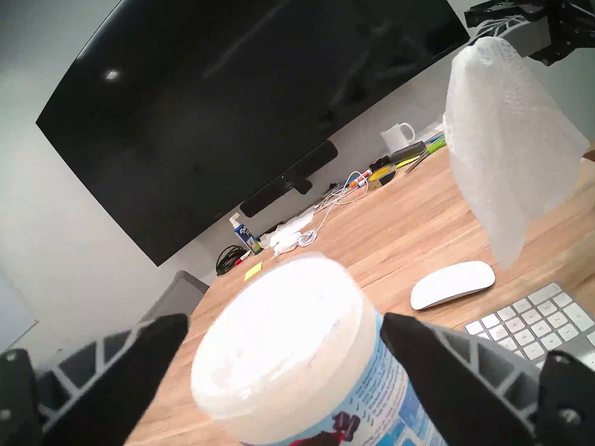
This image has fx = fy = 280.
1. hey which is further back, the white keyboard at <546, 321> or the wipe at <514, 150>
The white keyboard
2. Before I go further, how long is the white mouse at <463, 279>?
Approx. 110 mm
